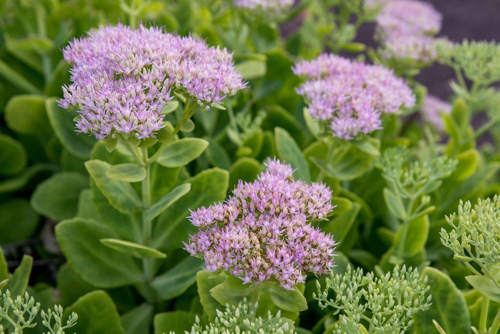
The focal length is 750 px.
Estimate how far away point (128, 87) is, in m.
0.430
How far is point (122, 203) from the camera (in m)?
0.498
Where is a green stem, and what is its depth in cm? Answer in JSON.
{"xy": [145, 219], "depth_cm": 50.3}
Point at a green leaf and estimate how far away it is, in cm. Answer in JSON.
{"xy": [95, 254], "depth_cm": 53.2}
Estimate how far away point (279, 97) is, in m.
0.733
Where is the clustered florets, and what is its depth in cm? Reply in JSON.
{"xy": [141, 78], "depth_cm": 44.6}
